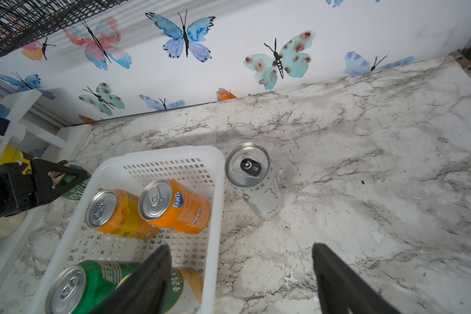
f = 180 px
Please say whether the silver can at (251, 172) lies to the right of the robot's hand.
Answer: yes
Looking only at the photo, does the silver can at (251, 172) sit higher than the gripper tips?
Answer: yes
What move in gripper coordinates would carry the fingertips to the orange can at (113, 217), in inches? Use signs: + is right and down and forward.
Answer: -7.1, 3.9, 4.9
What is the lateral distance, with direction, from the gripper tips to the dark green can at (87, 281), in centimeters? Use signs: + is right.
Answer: -18.9
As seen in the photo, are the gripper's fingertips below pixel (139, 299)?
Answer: no
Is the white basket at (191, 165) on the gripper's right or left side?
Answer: left
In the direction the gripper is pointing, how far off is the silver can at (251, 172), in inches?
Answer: 4.1
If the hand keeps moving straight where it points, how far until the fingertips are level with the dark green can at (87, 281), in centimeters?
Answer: 6.7
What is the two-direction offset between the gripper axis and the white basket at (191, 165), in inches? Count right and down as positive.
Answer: -3.2, 2.4
